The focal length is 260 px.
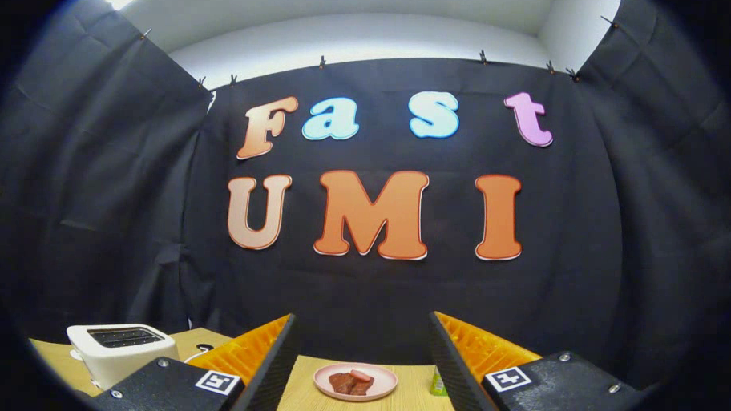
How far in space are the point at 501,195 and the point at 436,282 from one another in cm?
39.9

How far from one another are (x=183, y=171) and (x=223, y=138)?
0.285 metres

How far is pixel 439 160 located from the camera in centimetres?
88.9

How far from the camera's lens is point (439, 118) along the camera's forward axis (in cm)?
95.4

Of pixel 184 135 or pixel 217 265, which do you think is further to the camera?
pixel 184 135

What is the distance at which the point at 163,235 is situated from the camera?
3.124 feet

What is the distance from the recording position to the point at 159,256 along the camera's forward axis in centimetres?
89.9

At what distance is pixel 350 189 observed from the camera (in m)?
0.899

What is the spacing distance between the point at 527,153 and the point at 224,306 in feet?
4.721

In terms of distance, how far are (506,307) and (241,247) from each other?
3.254 ft

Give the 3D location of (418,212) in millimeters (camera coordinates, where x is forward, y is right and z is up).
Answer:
(830, 168, -26)

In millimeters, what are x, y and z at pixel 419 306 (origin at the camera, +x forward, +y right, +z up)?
(740, 166, -354)

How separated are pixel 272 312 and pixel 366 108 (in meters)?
0.991

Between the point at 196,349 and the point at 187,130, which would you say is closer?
the point at 196,349

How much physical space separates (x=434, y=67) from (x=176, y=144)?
4.496 feet

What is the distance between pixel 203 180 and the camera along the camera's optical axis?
1.104 meters

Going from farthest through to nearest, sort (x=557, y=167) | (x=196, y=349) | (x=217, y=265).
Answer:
(x=217, y=265) > (x=557, y=167) > (x=196, y=349)

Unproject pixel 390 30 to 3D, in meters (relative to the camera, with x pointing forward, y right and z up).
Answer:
(1.518, 0.186, 1.484)

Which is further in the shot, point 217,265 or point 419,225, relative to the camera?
point 217,265

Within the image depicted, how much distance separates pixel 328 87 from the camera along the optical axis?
3.688 feet

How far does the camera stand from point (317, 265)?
849mm

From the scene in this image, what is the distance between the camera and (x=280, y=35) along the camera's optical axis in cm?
166.2

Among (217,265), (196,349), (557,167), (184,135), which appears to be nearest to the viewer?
(196,349)
